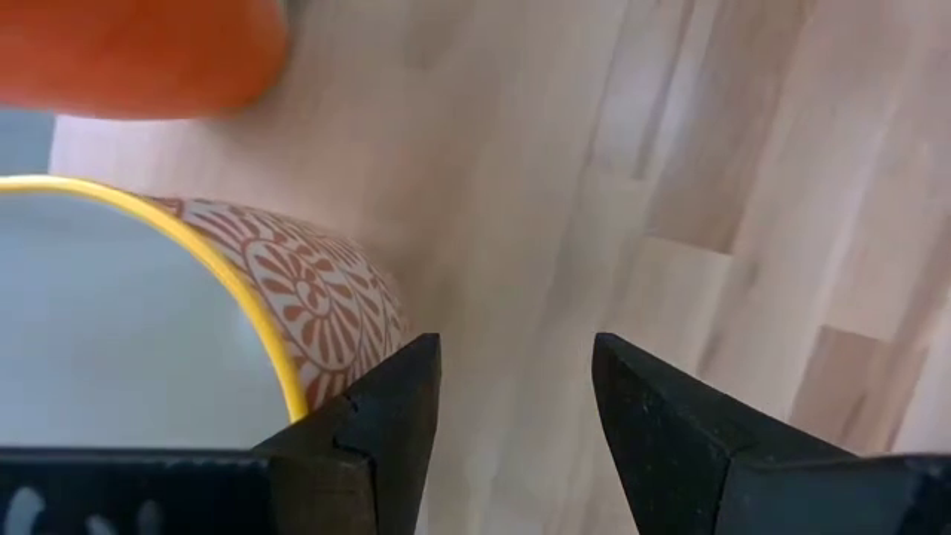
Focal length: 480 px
> The gripper tips — how far from the orange mug near 134,54 in m?
0.112 m
